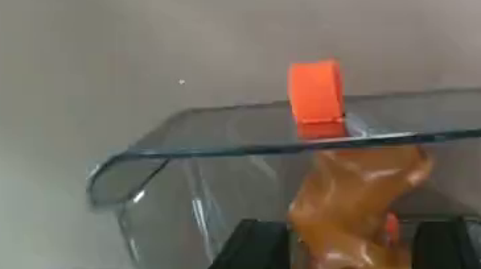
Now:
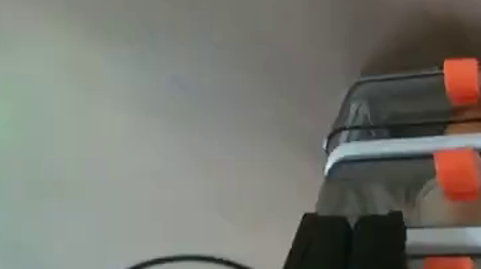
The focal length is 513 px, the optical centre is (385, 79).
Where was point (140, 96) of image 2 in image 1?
[86, 228]
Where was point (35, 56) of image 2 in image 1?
out of view
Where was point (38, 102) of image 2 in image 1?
out of view
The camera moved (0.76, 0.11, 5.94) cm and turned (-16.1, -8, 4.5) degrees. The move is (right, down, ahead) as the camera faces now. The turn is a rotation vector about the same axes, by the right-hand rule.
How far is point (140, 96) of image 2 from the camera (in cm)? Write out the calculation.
Match in image 1: (86, 228)
Lens distortion: small
With the camera's turn undone = (86, 228) rotated by (16.1, 8, -4.5) degrees = (191, 93)
Parallax in x = 191 - 140 = 51 px
Pixels from centre = 191 - 385 = -194 px
Depth = (focal length * move right - pixels from centre * move ahead) / parallax = (513 * 0.76 - (-194) * 5.94) / 51 = (389.88 - (-1152.36)) / 51 = 1542.24 / 51 = 30.2 cm
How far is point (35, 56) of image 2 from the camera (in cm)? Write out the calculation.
Match in image 1: out of view, so can't triangulate
Depth by eye: about 30.0 cm
